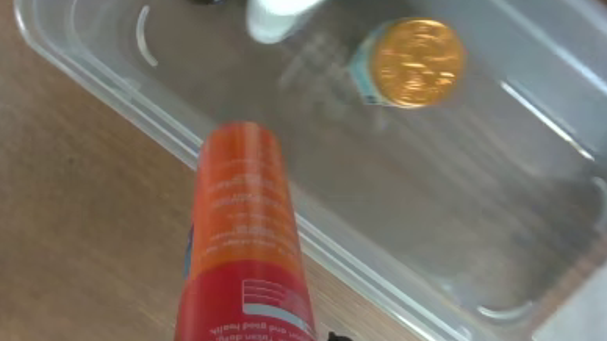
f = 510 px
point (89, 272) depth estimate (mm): 288
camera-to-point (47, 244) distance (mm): 282
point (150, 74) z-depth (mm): 276
